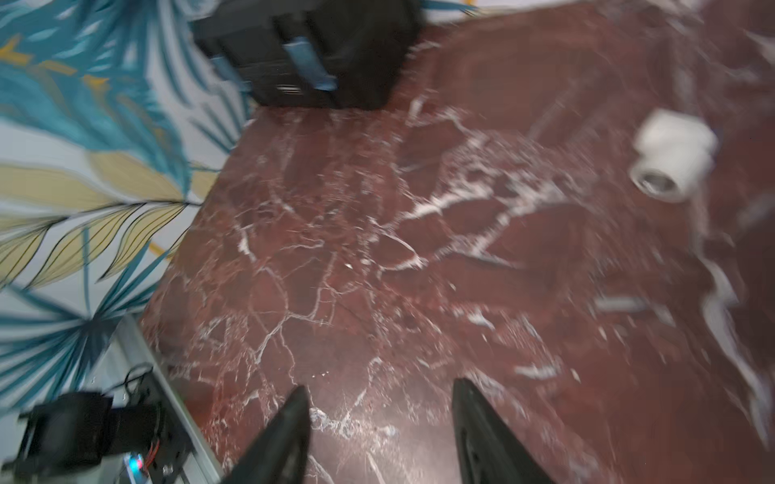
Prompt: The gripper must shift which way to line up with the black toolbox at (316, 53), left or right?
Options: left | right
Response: left

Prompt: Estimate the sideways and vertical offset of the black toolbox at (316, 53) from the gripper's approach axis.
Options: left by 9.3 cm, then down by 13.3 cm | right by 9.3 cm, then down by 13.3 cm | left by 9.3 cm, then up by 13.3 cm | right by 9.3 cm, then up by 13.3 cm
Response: left by 9.3 cm, then up by 13.3 cm

